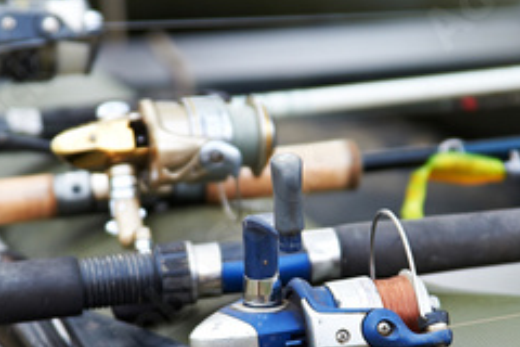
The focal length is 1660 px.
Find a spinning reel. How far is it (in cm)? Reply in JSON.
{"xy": [315, 309], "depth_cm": 75.2}
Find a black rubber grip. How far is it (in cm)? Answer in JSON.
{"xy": [445, 241], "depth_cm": 82.0}
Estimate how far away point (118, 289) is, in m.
0.791
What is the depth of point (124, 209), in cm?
88.9
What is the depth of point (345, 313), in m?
0.750
